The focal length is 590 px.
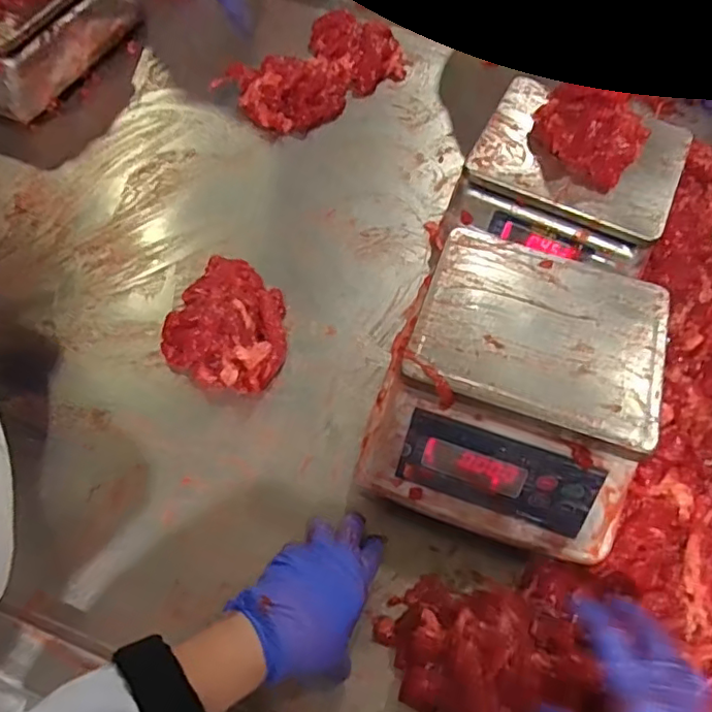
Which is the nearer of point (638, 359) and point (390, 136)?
point (638, 359)

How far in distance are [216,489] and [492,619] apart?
0.898 feet

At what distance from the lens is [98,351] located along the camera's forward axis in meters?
0.644

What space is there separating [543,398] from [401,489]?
0.151 metres

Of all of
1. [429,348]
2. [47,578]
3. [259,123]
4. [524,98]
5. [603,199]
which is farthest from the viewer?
[259,123]

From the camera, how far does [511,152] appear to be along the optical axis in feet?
2.135

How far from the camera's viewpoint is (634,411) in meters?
0.461

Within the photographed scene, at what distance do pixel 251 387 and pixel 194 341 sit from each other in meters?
0.074

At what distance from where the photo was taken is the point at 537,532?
1.667 ft

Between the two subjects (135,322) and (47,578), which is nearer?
(47,578)

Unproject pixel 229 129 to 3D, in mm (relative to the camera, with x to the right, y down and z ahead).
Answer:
(-177, -319, 834)

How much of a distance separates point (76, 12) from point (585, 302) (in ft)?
2.575

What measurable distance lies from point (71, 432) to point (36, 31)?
54.6 cm

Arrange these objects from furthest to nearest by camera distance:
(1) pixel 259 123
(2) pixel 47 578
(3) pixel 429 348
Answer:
(1) pixel 259 123, (2) pixel 47 578, (3) pixel 429 348

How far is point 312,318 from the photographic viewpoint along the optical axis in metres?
0.676

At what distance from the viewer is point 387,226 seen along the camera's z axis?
2.446 feet

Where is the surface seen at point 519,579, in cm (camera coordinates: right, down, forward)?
(14.9, 20.3, 53.8)

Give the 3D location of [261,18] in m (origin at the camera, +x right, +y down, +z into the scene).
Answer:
(-0.153, -0.550, 0.959)

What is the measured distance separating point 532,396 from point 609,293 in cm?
13.6

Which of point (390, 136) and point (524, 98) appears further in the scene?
point (390, 136)

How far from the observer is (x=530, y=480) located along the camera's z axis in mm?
493

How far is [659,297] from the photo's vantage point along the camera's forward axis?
1.703ft

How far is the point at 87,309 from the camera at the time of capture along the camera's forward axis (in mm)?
675
